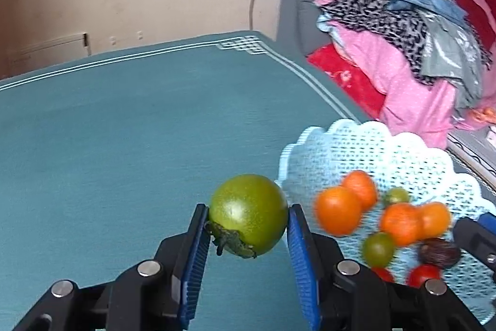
Operator: What's the depth of the red tomato at (425, 272) in this frame?
(1) 7 inches (2) 10 inches
Robot: (1) 7 inches
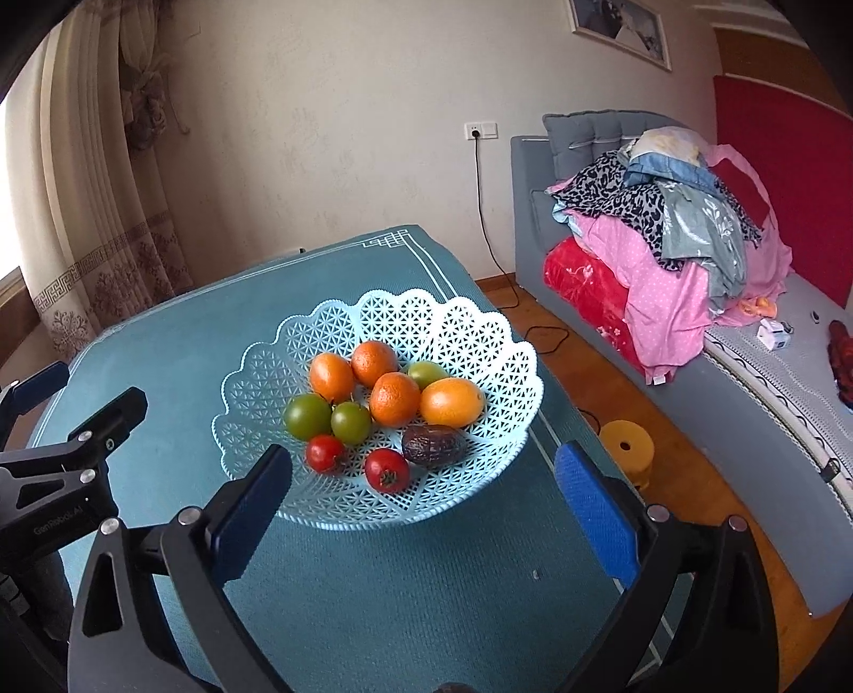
Operator: What's the depth of the basket at (472, 343) in this frame?
(1) 15 inches (2) 10 inches (3) 21 inches (4) 30 inches
Robot: (2) 10 inches
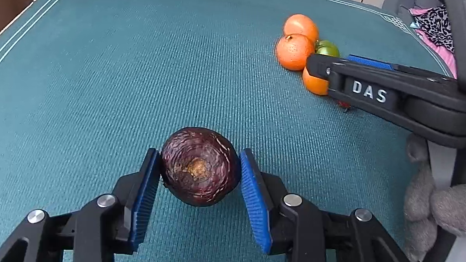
Operator: What's the depth of the dark purple wrinkled fruit at (201, 170) in this frame?
(1) 6 inches (2) 4 inches
Robot: (2) 4 inches
